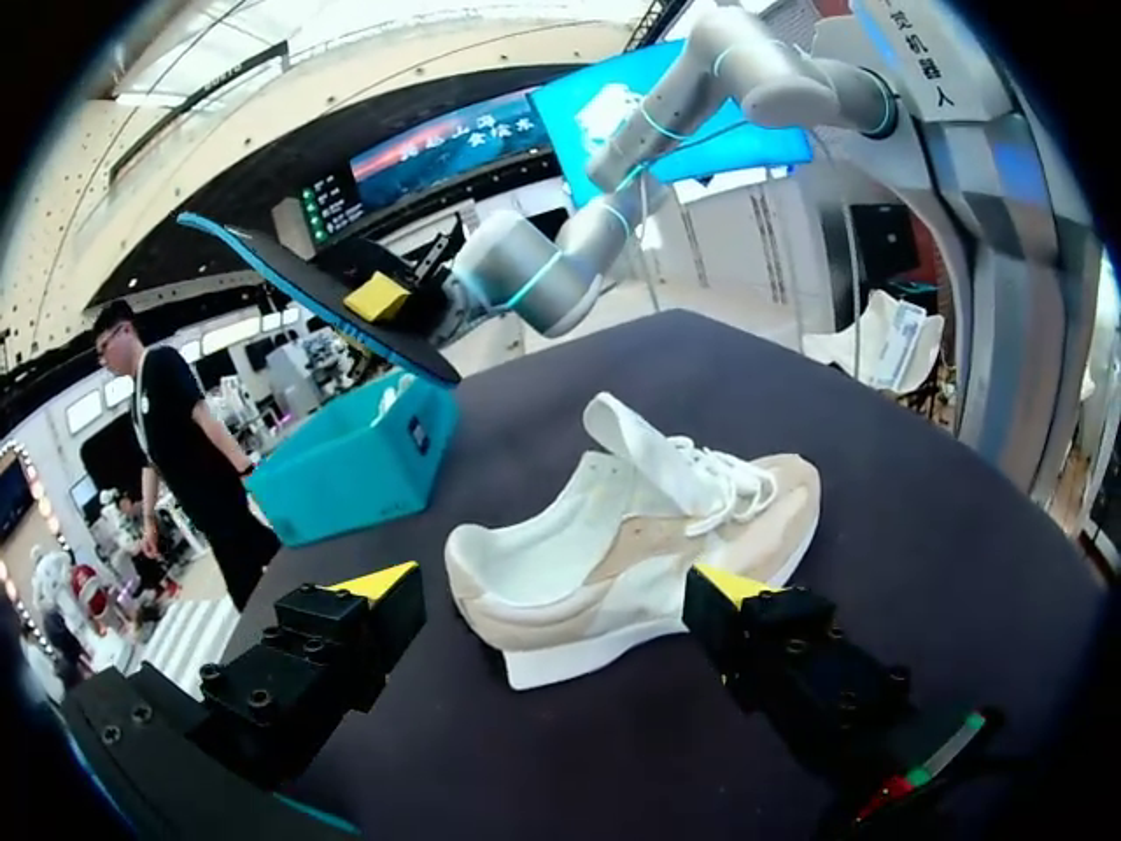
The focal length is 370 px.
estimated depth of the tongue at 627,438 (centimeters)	17.2
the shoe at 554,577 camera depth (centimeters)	22.6
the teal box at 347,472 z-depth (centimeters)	44.4
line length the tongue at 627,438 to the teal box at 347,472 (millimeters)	421
